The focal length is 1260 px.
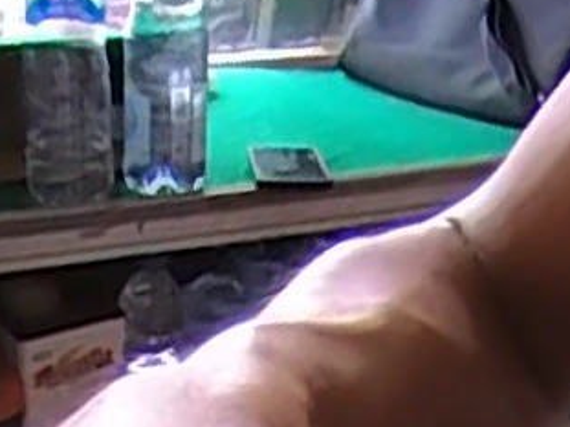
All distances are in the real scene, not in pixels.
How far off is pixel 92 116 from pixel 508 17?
633 mm

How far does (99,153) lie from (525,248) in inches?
36.32

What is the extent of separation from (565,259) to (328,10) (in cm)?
147.6

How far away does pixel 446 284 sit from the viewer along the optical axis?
31.9 centimetres

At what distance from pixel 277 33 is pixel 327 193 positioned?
0.522m

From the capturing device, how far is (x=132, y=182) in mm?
1280

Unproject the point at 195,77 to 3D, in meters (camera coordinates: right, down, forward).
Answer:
(-0.085, -0.128, 1.202)

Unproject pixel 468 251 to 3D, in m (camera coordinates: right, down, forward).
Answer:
(0.050, 0.011, 0.343)

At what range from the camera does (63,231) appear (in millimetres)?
1202

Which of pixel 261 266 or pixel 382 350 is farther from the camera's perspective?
pixel 261 266

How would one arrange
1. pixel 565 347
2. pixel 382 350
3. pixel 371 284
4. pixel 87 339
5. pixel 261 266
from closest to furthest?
pixel 382 350
pixel 371 284
pixel 565 347
pixel 87 339
pixel 261 266

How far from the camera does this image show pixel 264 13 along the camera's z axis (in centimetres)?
178.5

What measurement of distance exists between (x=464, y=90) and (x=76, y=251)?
61.2 cm

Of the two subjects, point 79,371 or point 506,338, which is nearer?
point 506,338

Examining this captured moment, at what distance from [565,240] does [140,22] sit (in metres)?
0.908

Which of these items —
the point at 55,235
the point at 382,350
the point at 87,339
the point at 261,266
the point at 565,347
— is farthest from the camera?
the point at 261,266

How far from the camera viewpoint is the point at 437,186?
1401mm

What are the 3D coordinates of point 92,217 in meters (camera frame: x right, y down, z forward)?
(-0.186, 0.003, 1.215)

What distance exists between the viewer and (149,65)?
1.199 metres

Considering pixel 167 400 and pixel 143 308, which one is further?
pixel 143 308

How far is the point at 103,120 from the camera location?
121.7 cm

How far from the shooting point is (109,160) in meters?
1.230

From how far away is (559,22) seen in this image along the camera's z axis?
5.178ft
